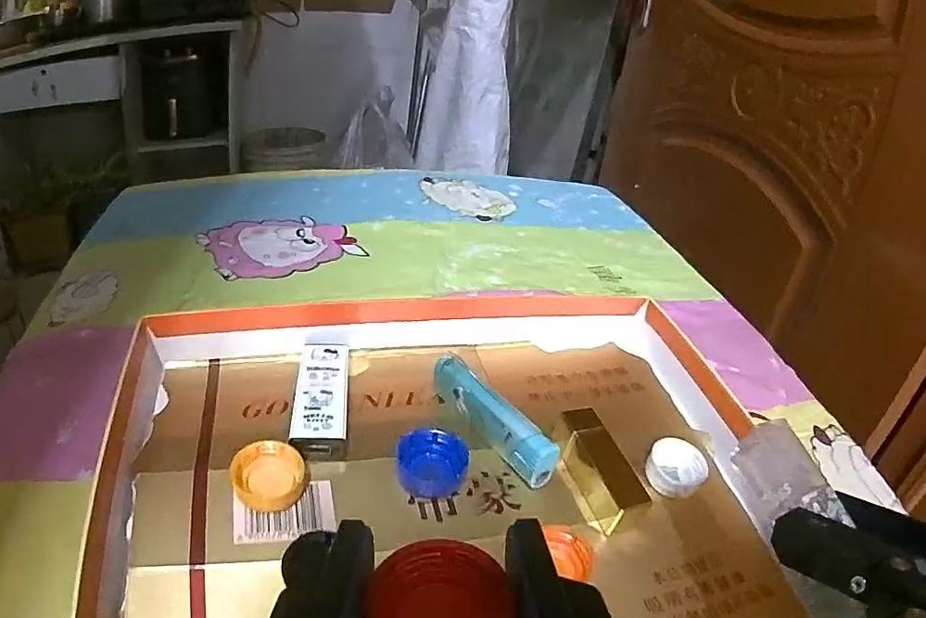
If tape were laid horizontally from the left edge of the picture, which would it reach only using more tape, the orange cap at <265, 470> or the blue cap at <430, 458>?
the blue cap
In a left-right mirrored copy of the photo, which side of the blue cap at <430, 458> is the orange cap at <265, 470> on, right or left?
right
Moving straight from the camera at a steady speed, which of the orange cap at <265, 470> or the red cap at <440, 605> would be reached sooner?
the red cap
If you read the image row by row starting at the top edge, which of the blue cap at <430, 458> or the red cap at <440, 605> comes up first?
the blue cap
